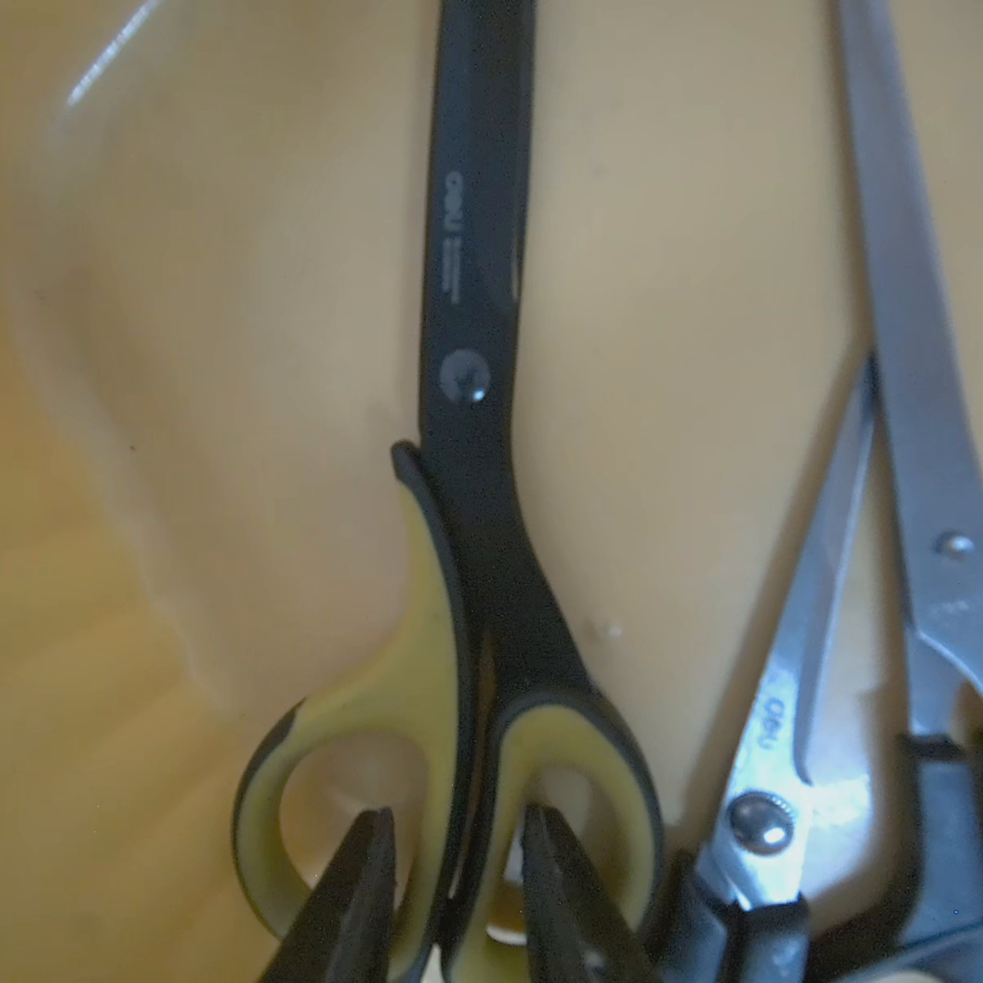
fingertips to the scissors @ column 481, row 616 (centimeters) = 3.6
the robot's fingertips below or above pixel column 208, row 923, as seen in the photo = above
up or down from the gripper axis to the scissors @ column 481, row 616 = up
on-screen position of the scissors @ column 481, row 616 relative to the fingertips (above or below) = above
